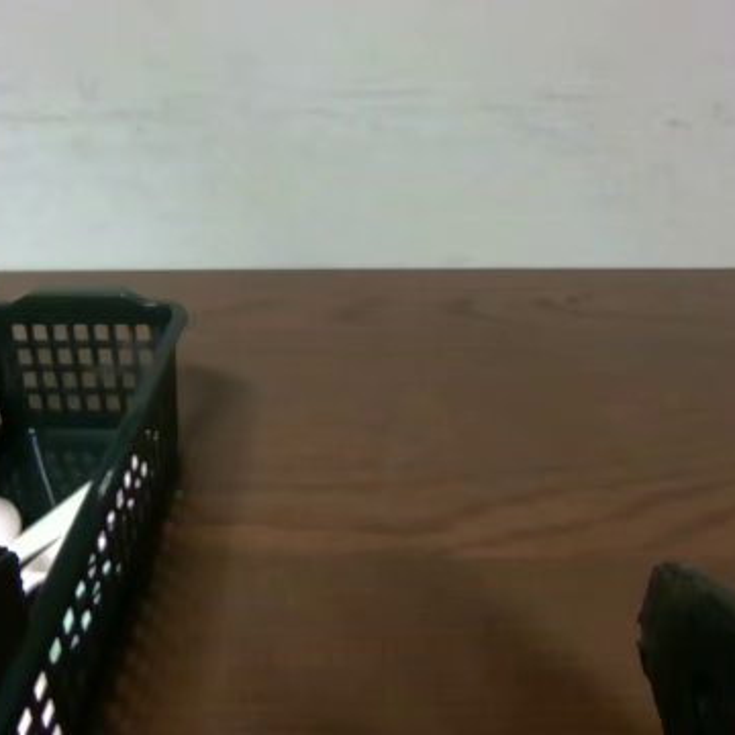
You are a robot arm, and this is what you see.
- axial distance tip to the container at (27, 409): 277 mm.
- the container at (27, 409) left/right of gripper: Left.
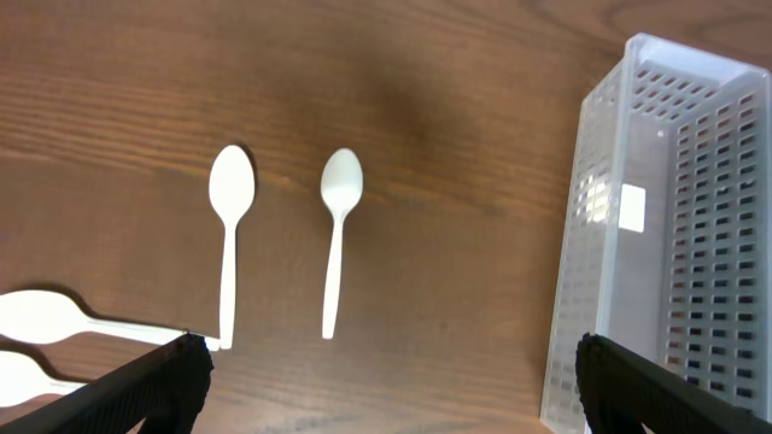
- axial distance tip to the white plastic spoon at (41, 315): 166 mm.
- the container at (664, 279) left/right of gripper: Right.
